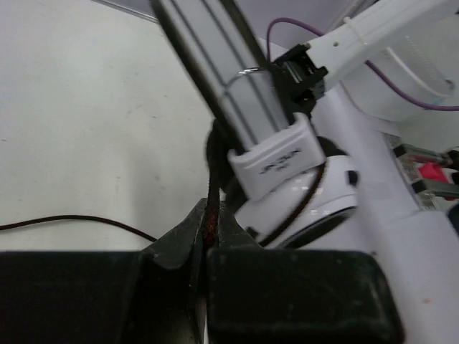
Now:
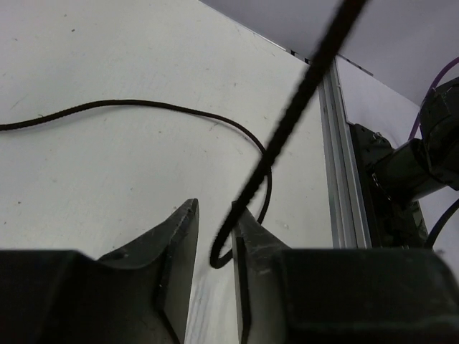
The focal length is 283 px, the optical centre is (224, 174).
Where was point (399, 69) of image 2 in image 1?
[267, 24]
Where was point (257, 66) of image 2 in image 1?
[150, 51]
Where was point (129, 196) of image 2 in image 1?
[86, 178]
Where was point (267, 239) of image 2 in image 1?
on the gripper
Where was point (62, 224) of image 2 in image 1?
[52, 205]
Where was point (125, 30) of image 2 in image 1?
[34, 49]
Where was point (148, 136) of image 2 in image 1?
[85, 134]
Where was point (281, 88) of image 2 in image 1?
[173, 66]
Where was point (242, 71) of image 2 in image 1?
[139, 60]
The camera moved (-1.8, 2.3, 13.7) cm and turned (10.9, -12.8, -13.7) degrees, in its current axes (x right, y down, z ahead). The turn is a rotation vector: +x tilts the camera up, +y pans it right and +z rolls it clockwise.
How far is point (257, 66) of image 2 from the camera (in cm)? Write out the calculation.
Same point in image 1: (150, 51)
Lens distortion: small
Without the rotation = (150, 51) rotated by (-10.9, 12.8, 13.7) degrees = (239, 107)
Disparity in y = 107 - 66 = 41 px
Pixels from centre = 107 - 174 = -67 px
Depth = (focal length * move down - pixels from centre * move ahead) / disparity = (283 * 2.3 - (-67) * 13.7) / 41 = (650.9 - (-917.9)) / 41 = 1568.8 / 41 = 38.3 cm
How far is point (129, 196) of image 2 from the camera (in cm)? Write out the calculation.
Same point in image 1: (86, 178)
Lens distortion: small
Without the rotation = (86, 178) rotated by (-10.9, 12.8, 13.7) degrees = (153, 206)
Disparity in x = 153 - 129 = 24 px
Pixels from centre = 153 - 224 = -71 px
Depth = (focal length * move right - pixels from centre * move ahead) / disparity = (283 * (-1.8) - (-71) * 13.7) / 24 = (-509.4 - (-972.7)) / 24 = 463.3 / 24 = 19.3 cm
